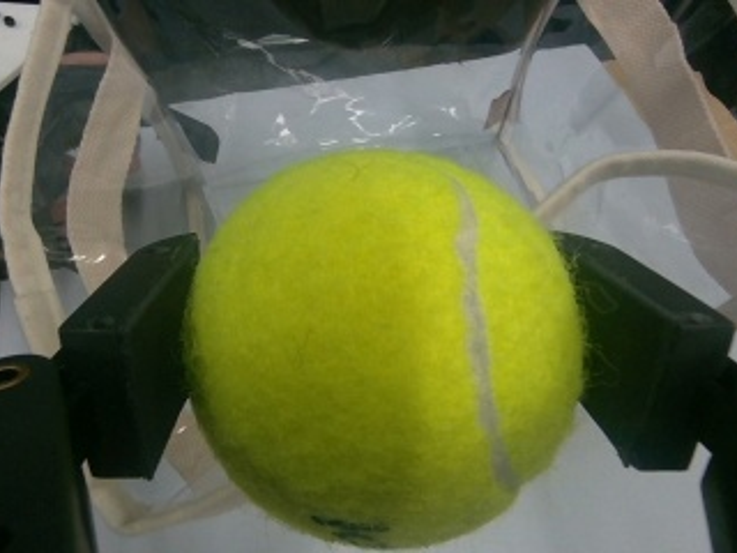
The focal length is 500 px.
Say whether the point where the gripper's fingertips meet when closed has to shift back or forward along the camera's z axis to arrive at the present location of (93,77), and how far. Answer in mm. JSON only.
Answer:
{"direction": "forward", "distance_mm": 91}

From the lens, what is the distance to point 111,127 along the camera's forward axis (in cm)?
20.6

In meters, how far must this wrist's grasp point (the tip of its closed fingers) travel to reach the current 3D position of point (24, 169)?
0.129

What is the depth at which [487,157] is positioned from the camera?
15.41 inches

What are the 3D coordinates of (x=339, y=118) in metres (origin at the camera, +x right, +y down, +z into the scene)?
(-0.024, -0.128, 0.406)

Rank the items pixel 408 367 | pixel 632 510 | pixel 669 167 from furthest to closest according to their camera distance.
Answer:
pixel 632 510, pixel 669 167, pixel 408 367

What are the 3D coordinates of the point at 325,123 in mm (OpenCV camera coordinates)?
(-35, -124, 403)

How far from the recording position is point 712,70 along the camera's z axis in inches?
8.17

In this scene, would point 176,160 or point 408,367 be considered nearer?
point 408,367

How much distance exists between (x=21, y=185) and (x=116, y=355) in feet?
0.408

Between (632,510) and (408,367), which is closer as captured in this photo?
(408,367)

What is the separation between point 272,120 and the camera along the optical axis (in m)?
0.398

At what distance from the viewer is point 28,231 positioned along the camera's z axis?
0.151m

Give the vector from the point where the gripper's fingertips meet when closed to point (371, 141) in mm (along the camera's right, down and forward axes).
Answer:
(1, -113, 284)

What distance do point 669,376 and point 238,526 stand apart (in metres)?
0.245

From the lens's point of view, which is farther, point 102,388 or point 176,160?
point 176,160

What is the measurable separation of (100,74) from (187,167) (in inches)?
5.28

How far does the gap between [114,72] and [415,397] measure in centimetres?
20.4

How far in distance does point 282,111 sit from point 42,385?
374mm

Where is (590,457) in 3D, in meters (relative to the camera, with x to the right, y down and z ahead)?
(0.124, 0.102, 0.289)

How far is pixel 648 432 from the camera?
0.076 m

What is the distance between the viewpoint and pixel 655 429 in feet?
0.250

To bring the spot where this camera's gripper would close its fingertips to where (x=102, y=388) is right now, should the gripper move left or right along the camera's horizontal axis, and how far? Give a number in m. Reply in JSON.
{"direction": "left", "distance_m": 0.039}

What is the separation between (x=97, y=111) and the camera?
0.654 feet

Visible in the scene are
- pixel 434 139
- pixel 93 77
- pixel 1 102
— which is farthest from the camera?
pixel 434 139

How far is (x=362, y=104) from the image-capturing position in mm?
416
